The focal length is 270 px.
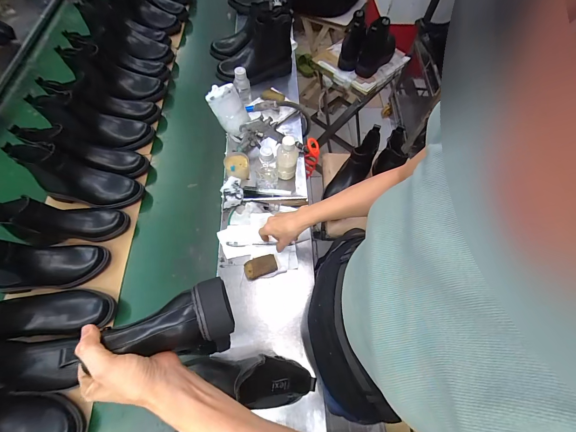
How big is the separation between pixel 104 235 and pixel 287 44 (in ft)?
2.553

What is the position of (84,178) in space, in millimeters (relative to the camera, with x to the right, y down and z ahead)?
(-511, -93, 672)

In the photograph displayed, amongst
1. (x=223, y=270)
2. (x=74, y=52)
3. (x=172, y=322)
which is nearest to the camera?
(x=172, y=322)

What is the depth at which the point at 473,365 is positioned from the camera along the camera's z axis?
173 millimetres

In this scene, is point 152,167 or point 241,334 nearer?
point 241,334

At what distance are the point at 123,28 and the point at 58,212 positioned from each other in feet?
2.346

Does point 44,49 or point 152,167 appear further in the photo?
point 44,49

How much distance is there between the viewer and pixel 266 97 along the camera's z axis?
866 mm

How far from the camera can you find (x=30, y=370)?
1.581 ft

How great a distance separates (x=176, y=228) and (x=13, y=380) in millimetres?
396

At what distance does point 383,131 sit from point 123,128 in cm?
158.4

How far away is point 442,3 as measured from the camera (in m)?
1.249

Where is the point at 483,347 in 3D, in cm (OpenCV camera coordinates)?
(12.5, 8.4, 17.3)

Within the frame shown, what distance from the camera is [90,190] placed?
68.8cm

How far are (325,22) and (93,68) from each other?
3.640 feet

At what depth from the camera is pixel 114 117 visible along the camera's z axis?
2.523 ft

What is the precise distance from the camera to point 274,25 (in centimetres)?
83.1

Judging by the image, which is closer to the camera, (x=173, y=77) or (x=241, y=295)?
(x=241, y=295)

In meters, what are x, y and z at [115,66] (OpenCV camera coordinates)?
(-0.537, -0.463, 0.834)

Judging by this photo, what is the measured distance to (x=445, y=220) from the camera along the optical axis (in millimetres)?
221

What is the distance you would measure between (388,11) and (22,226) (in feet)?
6.498

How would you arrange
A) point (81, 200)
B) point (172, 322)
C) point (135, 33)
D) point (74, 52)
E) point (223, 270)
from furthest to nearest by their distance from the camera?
point (135, 33), point (74, 52), point (81, 200), point (223, 270), point (172, 322)

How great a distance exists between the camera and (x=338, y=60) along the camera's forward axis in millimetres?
1095
